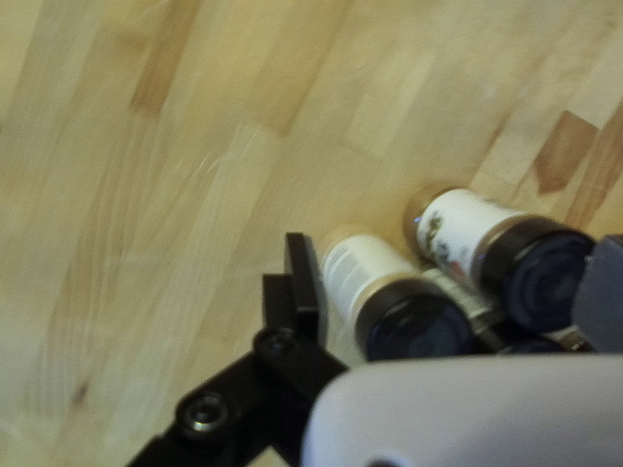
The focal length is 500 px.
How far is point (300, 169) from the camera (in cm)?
28.1
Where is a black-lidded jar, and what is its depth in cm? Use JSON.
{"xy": [405, 319], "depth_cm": 20.0}
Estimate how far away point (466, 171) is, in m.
0.29
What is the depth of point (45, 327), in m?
0.30
